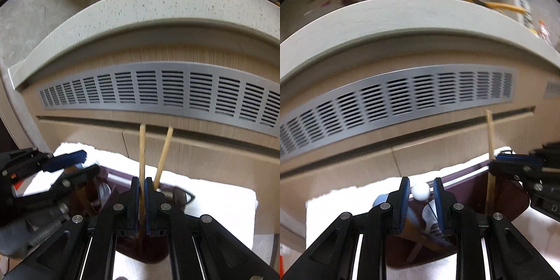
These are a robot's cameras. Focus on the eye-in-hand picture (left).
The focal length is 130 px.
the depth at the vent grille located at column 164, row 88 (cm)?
17.4 centimetres
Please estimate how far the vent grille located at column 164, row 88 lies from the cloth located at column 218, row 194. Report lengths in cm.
22.2 centimetres
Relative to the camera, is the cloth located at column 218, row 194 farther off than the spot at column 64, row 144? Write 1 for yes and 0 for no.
0
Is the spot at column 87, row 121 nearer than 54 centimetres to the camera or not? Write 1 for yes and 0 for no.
1
